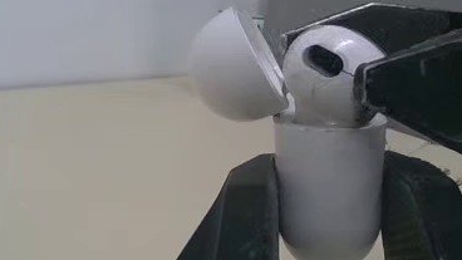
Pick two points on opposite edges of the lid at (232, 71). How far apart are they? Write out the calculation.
Actual span ≈ 1.7 cm
Edges: (208, 22), (256, 118)
Apparent span = √((256 - 208)² + (118 - 22)²) = 107 px
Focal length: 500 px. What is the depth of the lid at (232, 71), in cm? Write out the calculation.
Distance from the camera = focal length × actual span / apparent span = 500 × 1.7 / 107 = 7.9 cm
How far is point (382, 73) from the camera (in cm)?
7.4
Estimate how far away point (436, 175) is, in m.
0.079
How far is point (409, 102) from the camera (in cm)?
7.5
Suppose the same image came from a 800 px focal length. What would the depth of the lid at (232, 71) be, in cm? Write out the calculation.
Distance from the camera = focal length × actual span / apparent span = 800 × 1.7 / 107 = 12.7 cm
